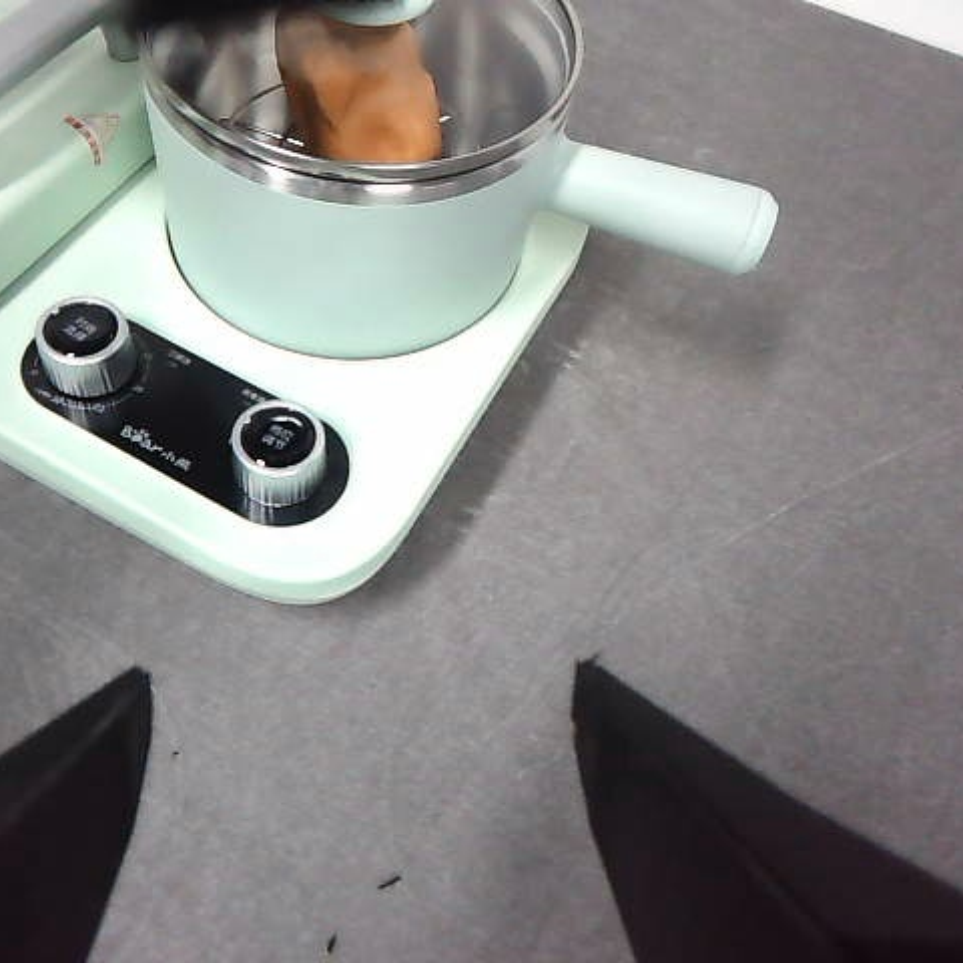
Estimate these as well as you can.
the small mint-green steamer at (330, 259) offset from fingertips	left by 11 mm, up by 30 mm and forward by 213 mm
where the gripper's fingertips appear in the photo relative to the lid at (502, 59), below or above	below
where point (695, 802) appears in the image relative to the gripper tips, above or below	below
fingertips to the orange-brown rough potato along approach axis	248 mm
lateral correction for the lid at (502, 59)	right by 55 mm
